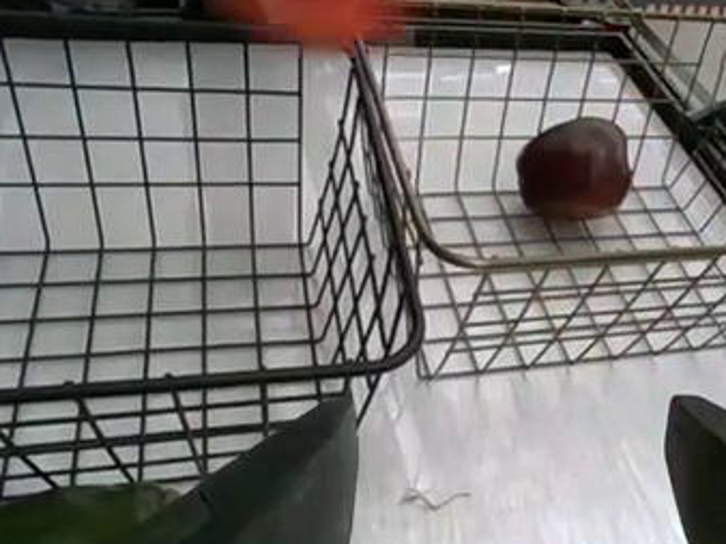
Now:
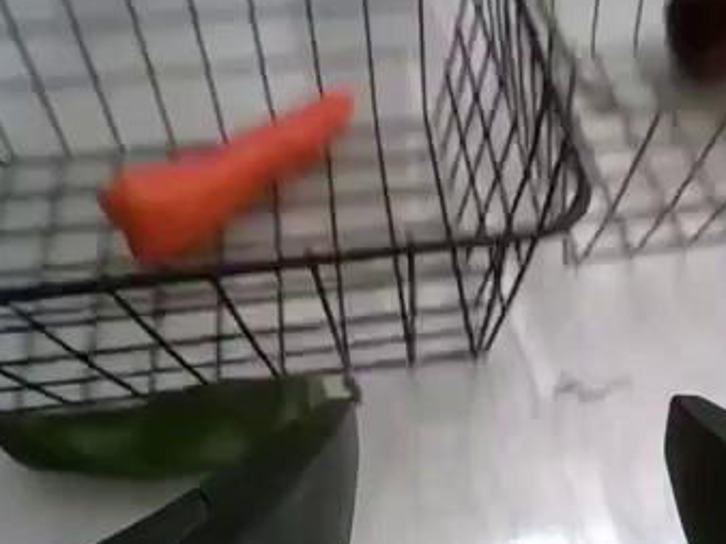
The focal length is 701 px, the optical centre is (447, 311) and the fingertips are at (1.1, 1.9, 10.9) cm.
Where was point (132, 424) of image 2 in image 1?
out of view
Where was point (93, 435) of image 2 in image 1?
out of view
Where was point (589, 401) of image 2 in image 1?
[432, 510]
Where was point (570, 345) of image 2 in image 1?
[416, 456]
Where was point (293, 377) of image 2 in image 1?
[148, 485]
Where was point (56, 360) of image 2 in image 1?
out of view
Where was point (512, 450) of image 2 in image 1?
out of view
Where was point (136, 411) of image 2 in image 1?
out of view
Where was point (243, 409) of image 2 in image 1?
[94, 514]
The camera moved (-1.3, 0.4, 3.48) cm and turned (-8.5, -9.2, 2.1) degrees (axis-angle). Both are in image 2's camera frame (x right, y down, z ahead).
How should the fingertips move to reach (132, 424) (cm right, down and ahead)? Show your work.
In image 1: out of view, so can't triangulate
Estimated depth ≈ 26.2 cm
Right of the camera = (x - centre x) × depth / focal length = (132 - 447) × 26.2 / 701 = -11.8 cm
Down from the camera = (y - centre y) × depth / focal length = (424 - 311) × 26.2 / 701 = 4.2 cm
Offset = (right, down, depth) - fingertips = (-11.8, 4.2, 26.2) - (1.1, 1.9, 10.9) = (-12.9, 2.3, 15.3) cm
Would the fingertips close on that exact spot? no
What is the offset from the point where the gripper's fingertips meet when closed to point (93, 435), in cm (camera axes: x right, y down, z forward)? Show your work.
In image 1: out of view, so can't triangulate
Estimated depth ≈ 25.8 cm
Right of the camera ≈ -13.2 cm
Down from the camera ≈ 4.6 cm
Offset = (right, down, depth) - fingertips = (-13.2, 4.6, 25.8) - (1.1, 1.9, 10.9) = (-14.3, 2.7, 14.9) cm
Would the fingertips close on that exact spot? no
